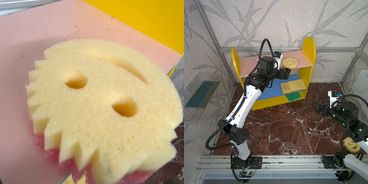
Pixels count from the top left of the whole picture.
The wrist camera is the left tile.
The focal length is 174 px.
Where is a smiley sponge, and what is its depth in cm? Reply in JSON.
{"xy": [101, 107], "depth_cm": 10.2}
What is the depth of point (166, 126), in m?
0.100
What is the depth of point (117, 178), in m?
0.082
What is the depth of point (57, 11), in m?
0.264
